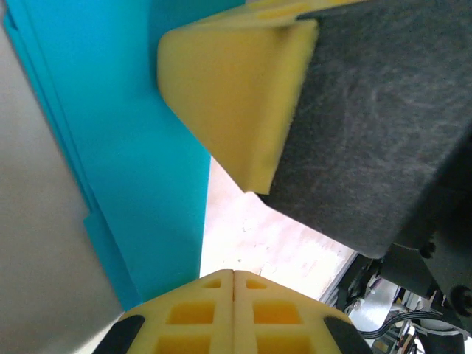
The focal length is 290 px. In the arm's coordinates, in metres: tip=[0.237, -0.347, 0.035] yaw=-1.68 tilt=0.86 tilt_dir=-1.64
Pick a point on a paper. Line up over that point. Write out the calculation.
Paper: at (125, 147)
Going straight down, the gripper lands at: (197, 261)
Error right in the image ≈ -0.019 m
Error up in the image ≈ 0.048 m
Image right, in the arm's axes = (cos(yaw), sin(yaw)) = (cos(-1.68), sin(-1.68)) = (-0.109, -0.994)
Image up, in the arm's axes = (-sin(yaw), cos(yaw)) = (0.994, -0.109)
Move = error right * image right + error up * image up = -0.019 * (-0.109, -0.994) + 0.048 * (0.994, -0.109) = (0.050, 0.014) m
Target = tip + move = (0.237, -0.347) + (0.050, 0.014) = (0.287, -0.333) m
Length of the move = sqrt(0.050^2 + 0.014^2) = 0.052 m
Lined up before moving (within 0.02 m)? 0.052 >= 0.02, so no
